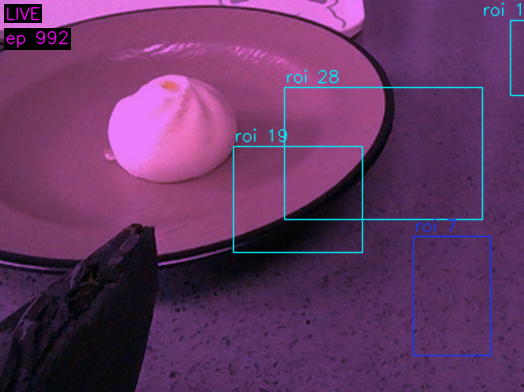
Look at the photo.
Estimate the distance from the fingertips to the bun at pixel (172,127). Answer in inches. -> 7.3 inches.
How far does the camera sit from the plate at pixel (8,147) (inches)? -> 11.3 inches.
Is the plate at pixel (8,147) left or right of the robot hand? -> Left.
